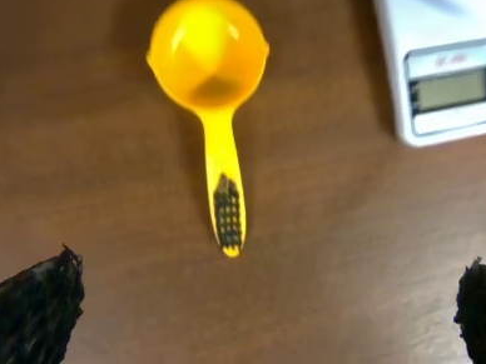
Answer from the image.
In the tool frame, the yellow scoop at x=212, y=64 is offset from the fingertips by 41mm to the left, 2mm up and 180mm forward.
